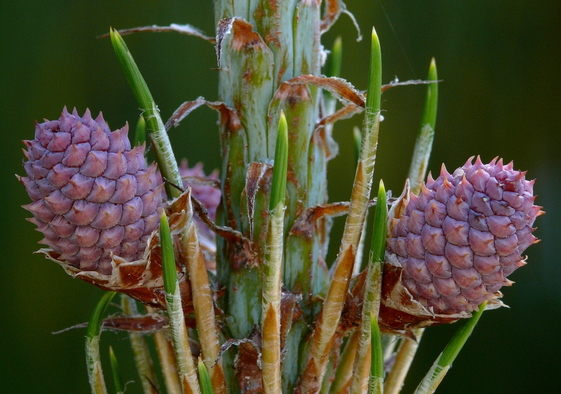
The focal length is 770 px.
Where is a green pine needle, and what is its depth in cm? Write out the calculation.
Location: (149, 115)
Edges: (113, 28), (179, 194)
Size in the image = sqrt((179 - 113)^2 + (194 - 28)^2) = 179 px
Physical size: about 1.3 cm
Distance from the camera = focal length * physical size / size in the image = 770 * 1.3 / 179 = 5.6 cm
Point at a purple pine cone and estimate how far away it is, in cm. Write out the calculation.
Location: (90, 191)
Edges: (56, 121), (127, 260)
Size in the image = sqrt((127 - 56)^2 + (260 - 121)^2) = 156 px
Physical size: about 1.1 cm
Distance from the camera = focal length * physical size / size in the image = 770 * 1.1 / 156 = 5.4 cm
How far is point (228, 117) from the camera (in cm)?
6.2
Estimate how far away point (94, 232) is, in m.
0.054
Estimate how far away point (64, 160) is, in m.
0.054
